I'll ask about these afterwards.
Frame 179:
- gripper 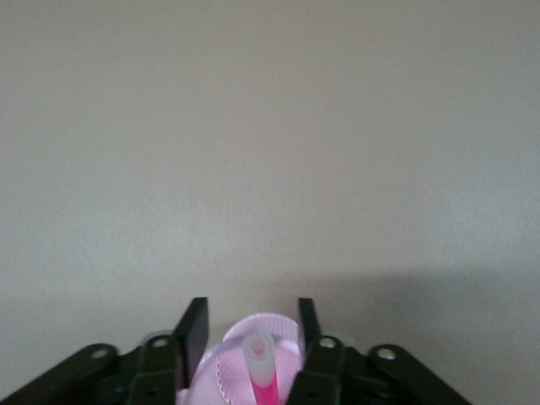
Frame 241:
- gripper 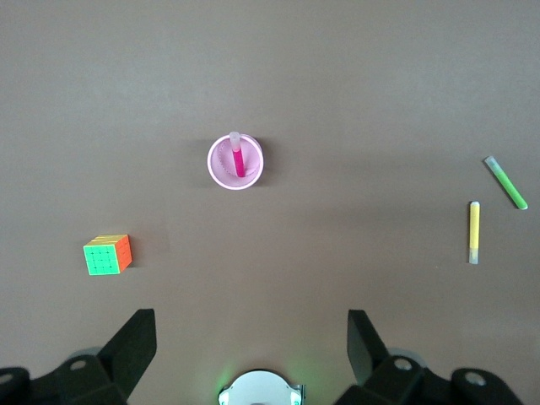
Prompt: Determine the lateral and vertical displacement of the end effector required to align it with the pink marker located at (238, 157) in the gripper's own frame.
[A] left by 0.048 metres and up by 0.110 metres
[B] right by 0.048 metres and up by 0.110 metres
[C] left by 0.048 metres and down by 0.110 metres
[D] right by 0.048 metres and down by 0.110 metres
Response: [A]

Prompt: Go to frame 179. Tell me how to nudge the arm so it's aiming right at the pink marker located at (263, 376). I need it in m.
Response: right by 0.006 metres and down by 0.014 metres

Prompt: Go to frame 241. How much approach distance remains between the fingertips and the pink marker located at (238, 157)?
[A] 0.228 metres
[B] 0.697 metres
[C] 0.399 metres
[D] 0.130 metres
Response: [C]

